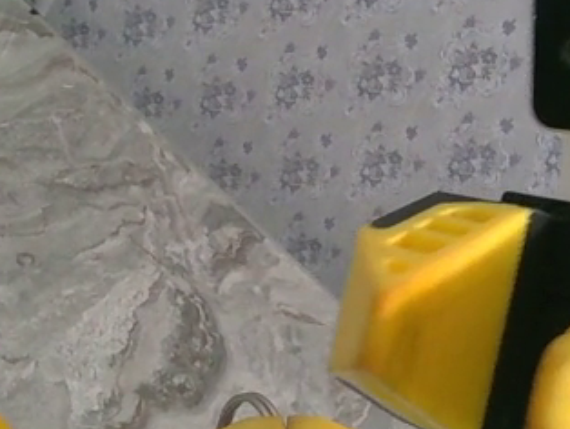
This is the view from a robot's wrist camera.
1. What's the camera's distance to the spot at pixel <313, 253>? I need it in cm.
In camera coordinates, the spot at pixel <313, 253> has a depth of 76 cm.
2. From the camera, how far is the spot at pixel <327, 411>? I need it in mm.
The camera sees the spot at pixel <327, 411> at a depth of 558 mm.
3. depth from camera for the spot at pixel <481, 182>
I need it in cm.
The spot at pixel <481, 182> lies at roughly 67 cm from the camera.
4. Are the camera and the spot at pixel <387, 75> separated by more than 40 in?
no
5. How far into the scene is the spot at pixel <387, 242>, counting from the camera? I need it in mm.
The spot at pixel <387, 242> is at a depth of 148 mm.
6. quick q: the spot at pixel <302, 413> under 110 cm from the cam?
yes
